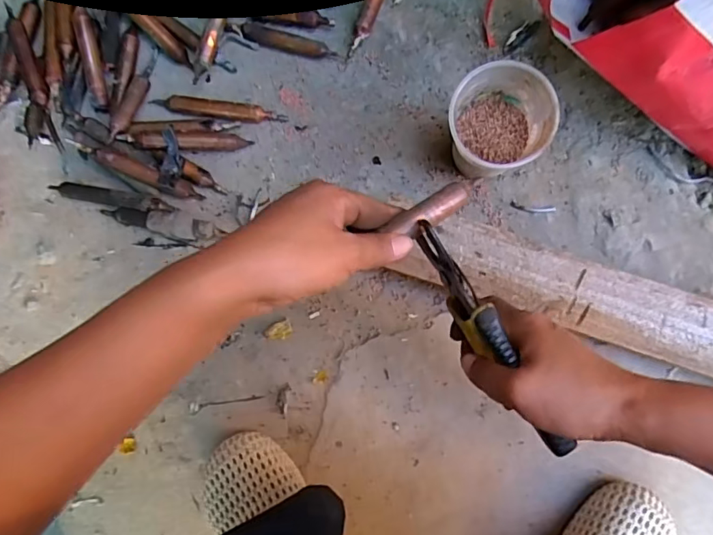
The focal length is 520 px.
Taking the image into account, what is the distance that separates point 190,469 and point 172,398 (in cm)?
7.7

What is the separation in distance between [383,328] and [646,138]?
13.58 inches

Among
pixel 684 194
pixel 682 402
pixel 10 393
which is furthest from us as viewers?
pixel 684 194

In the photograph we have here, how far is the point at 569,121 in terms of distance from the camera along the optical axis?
21.97 inches

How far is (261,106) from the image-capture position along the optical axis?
57.6 centimetres

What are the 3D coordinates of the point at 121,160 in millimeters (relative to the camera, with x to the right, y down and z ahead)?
(-246, -111, 542)

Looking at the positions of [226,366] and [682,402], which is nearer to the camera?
[682,402]

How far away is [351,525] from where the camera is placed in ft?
1.787

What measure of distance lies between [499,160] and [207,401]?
390 mm

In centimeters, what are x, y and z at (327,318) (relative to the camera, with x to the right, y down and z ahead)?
(-3.1, 5.5, 56.0)

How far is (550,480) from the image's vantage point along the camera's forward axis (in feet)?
1.757

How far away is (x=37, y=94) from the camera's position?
0.542 metres

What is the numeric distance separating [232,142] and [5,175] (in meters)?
0.254

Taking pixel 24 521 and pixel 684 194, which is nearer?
pixel 24 521

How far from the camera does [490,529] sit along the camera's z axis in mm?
534

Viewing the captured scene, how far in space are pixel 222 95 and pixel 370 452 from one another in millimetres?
420

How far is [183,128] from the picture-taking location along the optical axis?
0.553 m

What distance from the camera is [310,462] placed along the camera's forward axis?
0.549 meters

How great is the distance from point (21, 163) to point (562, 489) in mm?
670

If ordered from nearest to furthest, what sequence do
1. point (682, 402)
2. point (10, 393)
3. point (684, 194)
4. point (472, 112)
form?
point (10, 393)
point (682, 402)
point (472, 112)
point (684, 194)

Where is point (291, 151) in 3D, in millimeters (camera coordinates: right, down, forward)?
(-72, -128, 574)

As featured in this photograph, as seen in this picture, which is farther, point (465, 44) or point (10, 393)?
point (465, 44)

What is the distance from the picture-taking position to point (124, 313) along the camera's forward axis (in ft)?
0.813
